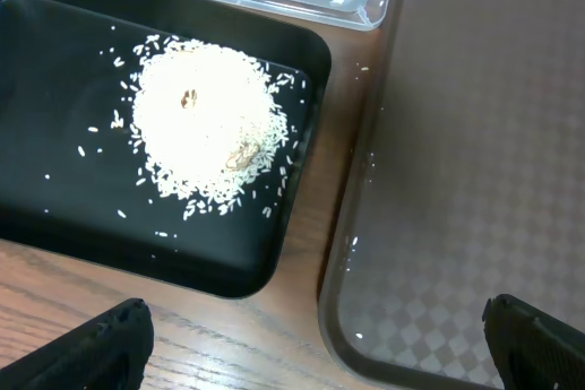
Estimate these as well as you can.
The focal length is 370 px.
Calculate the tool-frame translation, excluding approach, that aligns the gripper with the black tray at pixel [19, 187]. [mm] 205 mm left / 38 mm down.
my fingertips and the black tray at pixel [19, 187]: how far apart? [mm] ~259 mm.
